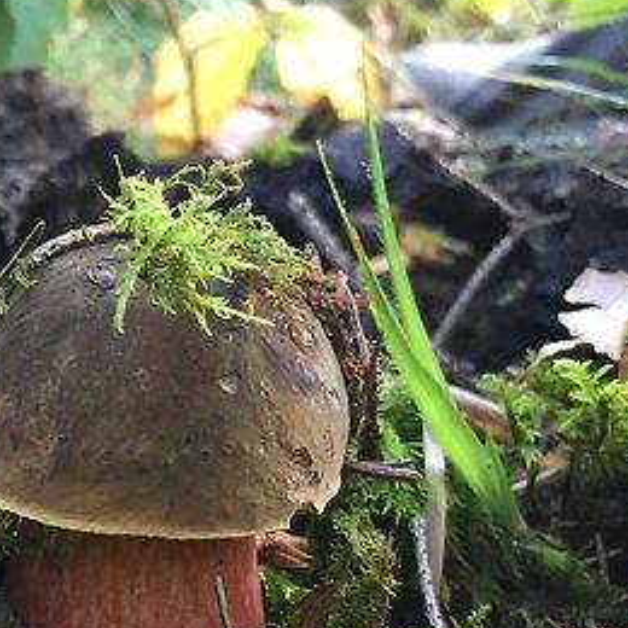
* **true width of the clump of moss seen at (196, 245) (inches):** 1
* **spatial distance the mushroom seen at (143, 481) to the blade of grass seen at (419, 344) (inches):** 3
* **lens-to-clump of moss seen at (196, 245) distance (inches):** 10
